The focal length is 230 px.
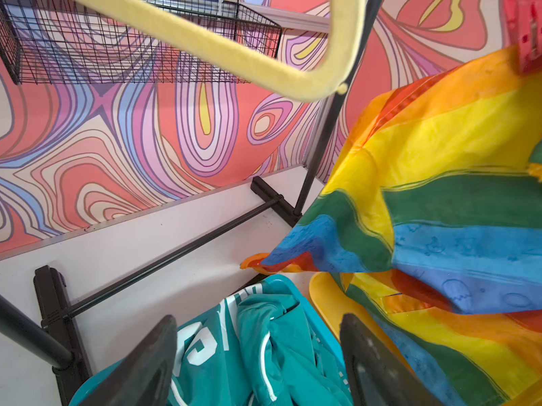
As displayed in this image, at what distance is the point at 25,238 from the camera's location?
48.3 centimetres

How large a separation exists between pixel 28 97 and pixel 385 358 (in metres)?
0.587

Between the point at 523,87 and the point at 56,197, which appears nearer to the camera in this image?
the point at 523,87

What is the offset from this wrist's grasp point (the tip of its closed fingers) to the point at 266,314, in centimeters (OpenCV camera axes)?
(-0.1, 8.7, 20.2)

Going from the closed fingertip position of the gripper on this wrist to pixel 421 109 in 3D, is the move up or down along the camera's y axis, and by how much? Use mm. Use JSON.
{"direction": "up", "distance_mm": 134}

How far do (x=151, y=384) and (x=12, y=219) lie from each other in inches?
24.82

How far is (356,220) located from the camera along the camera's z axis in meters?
0.305

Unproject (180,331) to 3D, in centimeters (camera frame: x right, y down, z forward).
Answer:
(-11.7, 15.3, 28.6)

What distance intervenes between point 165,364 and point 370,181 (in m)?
0.260

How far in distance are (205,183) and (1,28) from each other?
49.4 centimetres

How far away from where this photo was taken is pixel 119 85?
0.443 metres

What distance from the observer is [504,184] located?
21.2cm

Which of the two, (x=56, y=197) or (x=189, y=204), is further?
(x=189, y=204)

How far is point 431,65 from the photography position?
58.8 centimetres

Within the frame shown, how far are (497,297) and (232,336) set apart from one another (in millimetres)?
296

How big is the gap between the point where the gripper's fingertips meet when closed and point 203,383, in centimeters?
19.6

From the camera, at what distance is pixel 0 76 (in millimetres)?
336

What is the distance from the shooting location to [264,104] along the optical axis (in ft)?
2.288

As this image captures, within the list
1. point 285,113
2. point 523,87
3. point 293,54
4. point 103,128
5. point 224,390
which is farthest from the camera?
point 285,113

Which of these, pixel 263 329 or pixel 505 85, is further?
pixel 263 329

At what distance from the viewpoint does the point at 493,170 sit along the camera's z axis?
213 mm

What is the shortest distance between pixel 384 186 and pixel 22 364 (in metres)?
0.602

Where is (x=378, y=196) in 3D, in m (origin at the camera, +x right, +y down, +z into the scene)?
(0.127, -0.008, 0.278)

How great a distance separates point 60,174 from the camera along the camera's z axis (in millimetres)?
462

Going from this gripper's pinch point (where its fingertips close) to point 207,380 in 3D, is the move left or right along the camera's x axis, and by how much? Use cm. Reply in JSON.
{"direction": "left", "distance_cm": 6.2}

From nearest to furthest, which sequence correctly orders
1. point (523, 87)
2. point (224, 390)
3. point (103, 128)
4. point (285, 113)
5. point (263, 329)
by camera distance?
point (523, 87) < point (224, 390) < point (263, 329) < point (103, 128) < point (285, 113)

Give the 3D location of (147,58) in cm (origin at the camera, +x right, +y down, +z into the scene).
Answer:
(-25.3, -27.8, 44.7)
